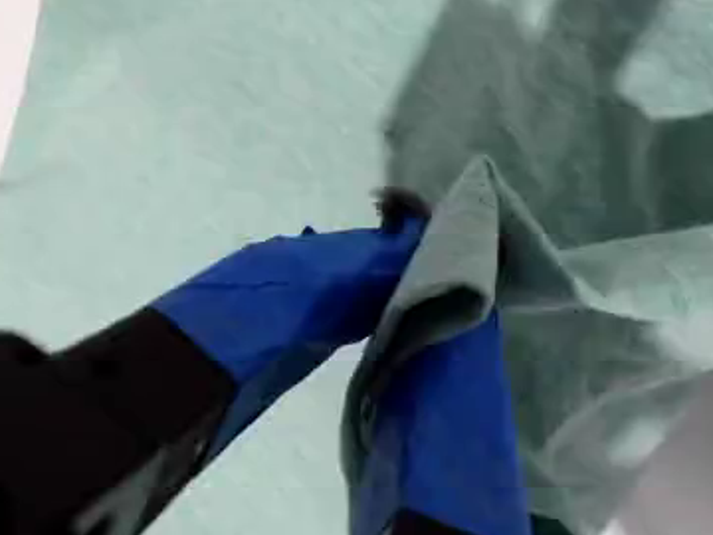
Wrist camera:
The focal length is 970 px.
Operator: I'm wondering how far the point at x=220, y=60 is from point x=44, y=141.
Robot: 8.5 cm
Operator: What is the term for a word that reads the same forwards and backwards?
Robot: A palindrome
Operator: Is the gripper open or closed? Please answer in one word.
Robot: Closed
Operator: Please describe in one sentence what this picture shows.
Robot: The picture shows a gripper with two blue fingers at a raised fold of pale green fabric, with shadows cast across the material.
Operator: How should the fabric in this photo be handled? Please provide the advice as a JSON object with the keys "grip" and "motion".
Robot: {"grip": "Pinch a raised fold gently but securely so that the fabric does not slip", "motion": "Move slowly and smoothly to avoid snagging or bunching the material"}
